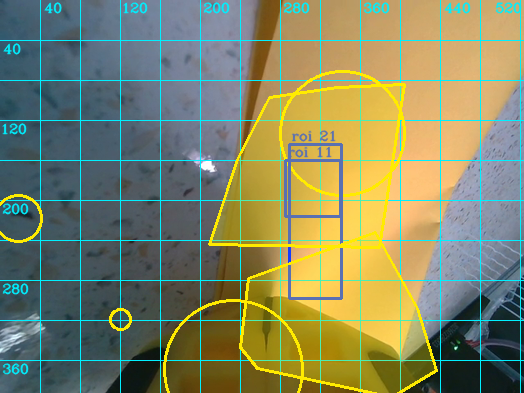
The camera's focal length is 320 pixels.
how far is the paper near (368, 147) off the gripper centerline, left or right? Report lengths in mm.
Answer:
26 to the right
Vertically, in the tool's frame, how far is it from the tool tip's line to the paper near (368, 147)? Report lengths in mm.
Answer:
47 up
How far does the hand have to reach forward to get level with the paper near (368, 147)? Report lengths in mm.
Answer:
11
